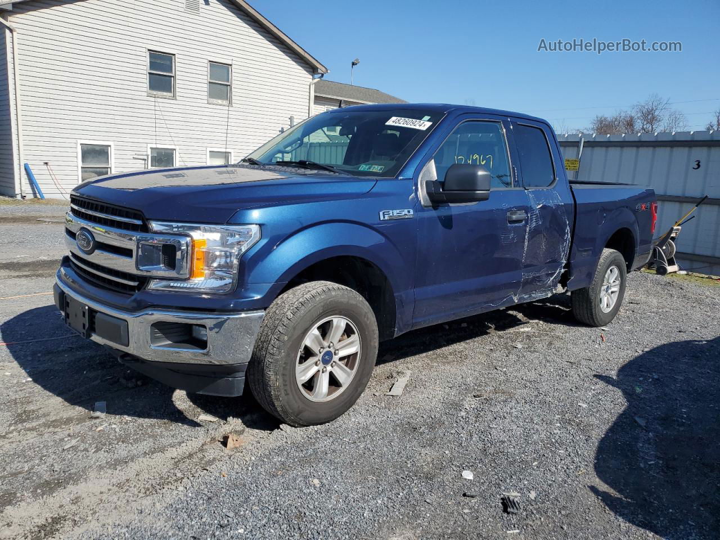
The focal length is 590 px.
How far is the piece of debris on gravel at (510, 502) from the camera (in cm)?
288.2
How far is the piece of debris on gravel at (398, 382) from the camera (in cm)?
429.7
